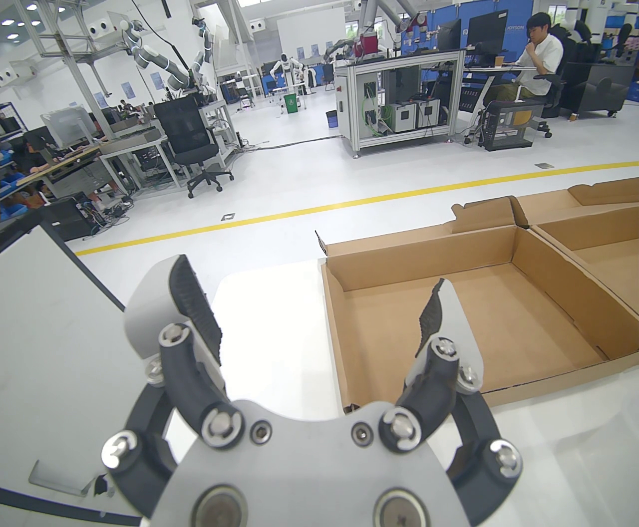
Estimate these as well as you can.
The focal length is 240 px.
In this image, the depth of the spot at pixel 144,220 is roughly 2.6 m.
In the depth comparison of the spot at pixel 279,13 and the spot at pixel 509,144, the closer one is the spot at pixel 509,144.
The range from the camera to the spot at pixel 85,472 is 0.3 m.
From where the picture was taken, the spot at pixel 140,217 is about 2.7 m away.
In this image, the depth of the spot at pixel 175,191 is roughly 3.1 m.
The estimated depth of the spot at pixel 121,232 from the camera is 2.5 m.
